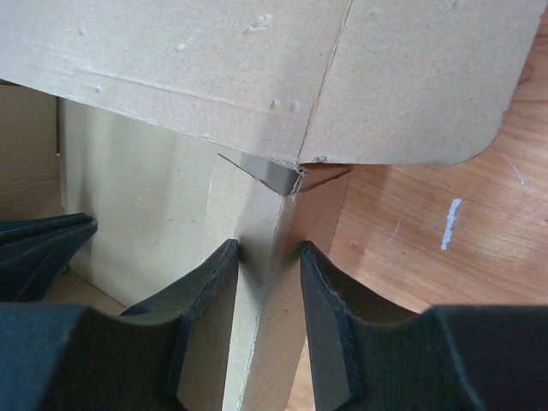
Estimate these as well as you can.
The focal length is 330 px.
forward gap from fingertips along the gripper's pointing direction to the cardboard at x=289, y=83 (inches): 0.7
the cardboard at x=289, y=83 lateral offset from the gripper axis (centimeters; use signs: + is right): +1.2
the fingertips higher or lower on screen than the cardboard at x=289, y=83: lower
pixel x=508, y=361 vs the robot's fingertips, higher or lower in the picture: lower
